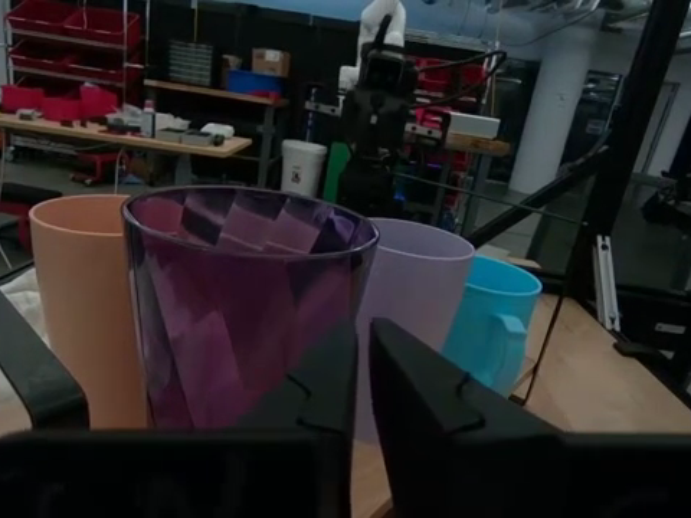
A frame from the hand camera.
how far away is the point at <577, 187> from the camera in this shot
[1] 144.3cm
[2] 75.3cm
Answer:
[2] 75.3cm
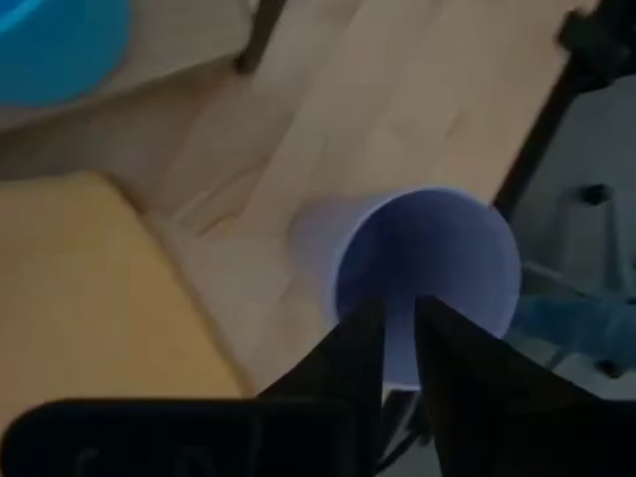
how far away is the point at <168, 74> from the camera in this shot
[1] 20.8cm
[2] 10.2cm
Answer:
[1] 20.8cm
